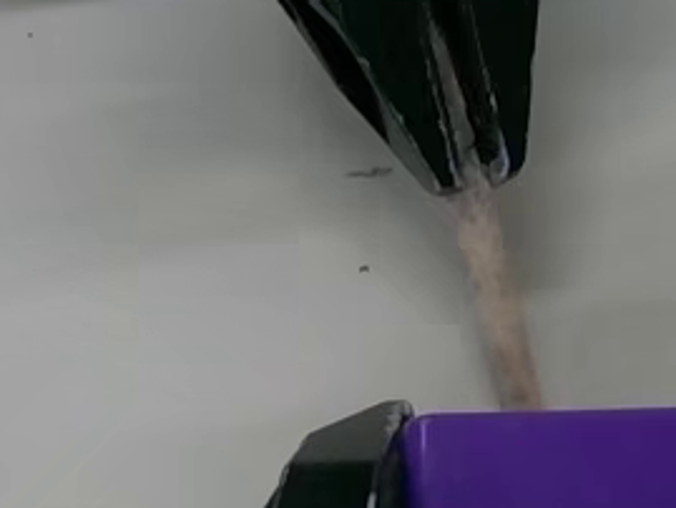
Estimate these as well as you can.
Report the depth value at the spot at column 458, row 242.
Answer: 4.7 inches.
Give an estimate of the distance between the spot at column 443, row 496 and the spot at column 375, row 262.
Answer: 1.8 inches.
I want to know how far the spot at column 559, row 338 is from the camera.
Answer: 4.4 inches.
